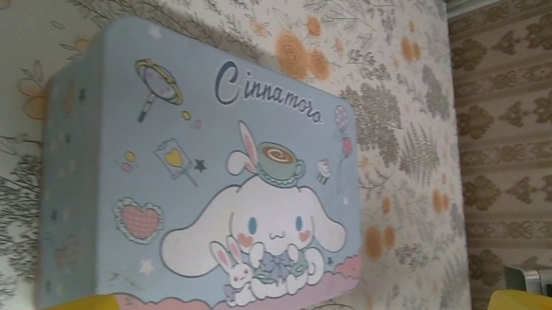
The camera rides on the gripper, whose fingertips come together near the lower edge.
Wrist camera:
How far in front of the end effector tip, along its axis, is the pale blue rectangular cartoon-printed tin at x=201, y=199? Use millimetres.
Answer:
67 millimetres
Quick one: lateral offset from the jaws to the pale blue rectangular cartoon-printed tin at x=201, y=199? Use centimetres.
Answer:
left 4.3 centimetres
